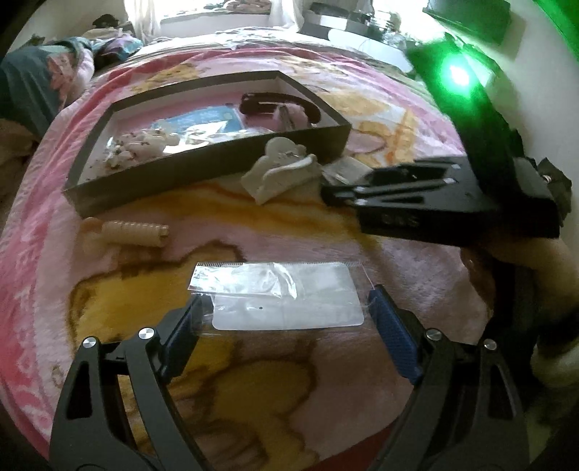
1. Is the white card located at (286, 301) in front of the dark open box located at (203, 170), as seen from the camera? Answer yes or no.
Yes
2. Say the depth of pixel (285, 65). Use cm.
Pixel (285, 65) sits about 46.7 cm away.
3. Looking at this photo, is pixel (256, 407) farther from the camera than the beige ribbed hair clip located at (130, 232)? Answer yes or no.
No
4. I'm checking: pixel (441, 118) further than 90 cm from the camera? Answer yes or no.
No
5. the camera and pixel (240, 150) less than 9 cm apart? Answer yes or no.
No
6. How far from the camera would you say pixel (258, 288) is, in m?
Depth: 0.100 m.
